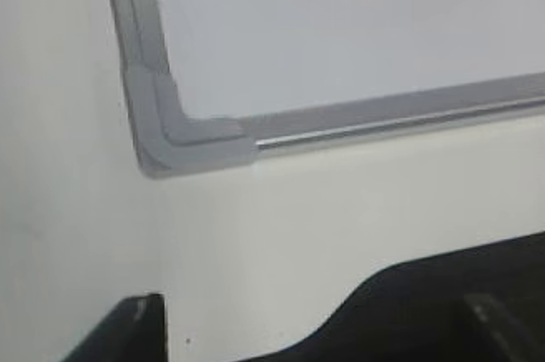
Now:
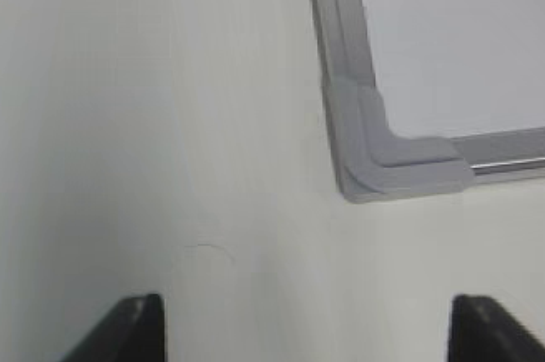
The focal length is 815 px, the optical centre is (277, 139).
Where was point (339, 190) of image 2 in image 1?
[140, 167]
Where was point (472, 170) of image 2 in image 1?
[257, 146]
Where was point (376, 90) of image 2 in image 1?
[170, 76]
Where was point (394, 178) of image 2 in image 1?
[188, 156]
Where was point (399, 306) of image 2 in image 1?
[195, 270]
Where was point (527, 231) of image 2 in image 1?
[307, 198]
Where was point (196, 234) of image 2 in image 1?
[2, 217]
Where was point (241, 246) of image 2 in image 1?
[46, 225]
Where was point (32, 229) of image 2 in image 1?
out of view
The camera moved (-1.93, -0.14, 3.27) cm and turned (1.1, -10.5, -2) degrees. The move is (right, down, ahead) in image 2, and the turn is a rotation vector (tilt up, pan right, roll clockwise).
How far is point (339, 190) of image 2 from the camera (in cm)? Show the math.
Same point in image 1: (140, 167)
Lens distortion: small
Without the rotation = (140, 167) rotated by (-1.1, 10.5, 2) degrees = (289, 180)
Shift in x = 289 - 339 = -50 px
Pixels from centre = 289 - 277 = 12 px
Depth = (focal length × move right - pixels from centre × move ahead) / shift = (815 × (-1.93) - 12 × 3.27) / (-50) = (-1572.95 - 39.24) / (-50) = -1612.19 / (-50) = 32.2 cm
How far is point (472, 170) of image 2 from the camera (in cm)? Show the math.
Same point in image 1: (257, 146)
Lens distortion: small
Without the rotation = (257, 146) rotated by (-1.1, 10.5, 2) degrees = (407, 164)
Shift in x = 407 - 472 = -65 px
Pixels from centre = 407 - 277 = 130 px
Depth = (focal length × move right - pixels from centre × move ahead) / shift = (815 × (-1.93) - 130 × 3.27) / (-65) = (-1572.95 - 425.1) / (-65) = -1998.05 / (-65) = 30.7 cm
